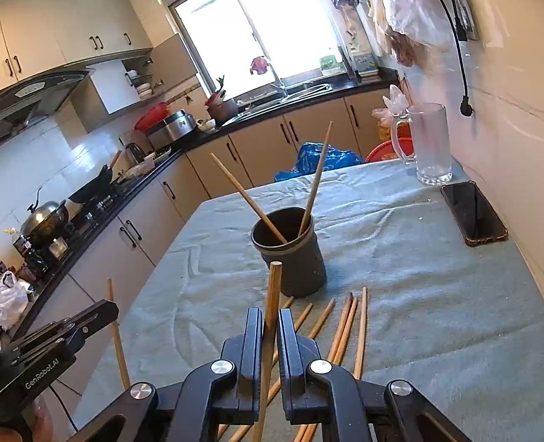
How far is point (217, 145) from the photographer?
1621 millimetres

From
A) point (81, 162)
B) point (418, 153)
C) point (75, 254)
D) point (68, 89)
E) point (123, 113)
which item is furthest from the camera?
point (123, 113)

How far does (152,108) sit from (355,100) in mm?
1539

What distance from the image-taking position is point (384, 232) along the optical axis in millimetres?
388

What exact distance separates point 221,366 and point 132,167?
6.024 feet

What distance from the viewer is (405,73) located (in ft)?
3.238

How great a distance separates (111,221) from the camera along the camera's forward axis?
1.057 m

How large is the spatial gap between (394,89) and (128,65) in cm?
200.4

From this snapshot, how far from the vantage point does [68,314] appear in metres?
0.735

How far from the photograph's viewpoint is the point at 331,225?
1.506 feet

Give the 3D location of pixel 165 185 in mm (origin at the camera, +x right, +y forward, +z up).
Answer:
(-634, 1459, 223)

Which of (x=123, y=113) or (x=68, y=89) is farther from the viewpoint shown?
(x=123, y=113)

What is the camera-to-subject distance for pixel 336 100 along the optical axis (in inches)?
51.71

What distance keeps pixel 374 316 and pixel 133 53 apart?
2277 millimetres

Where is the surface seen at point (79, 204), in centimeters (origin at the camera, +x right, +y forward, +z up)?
(-120.3, 130.3, 13.5)

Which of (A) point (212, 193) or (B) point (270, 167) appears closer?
(B) point (270, 167)

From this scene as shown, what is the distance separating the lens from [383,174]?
0.539m
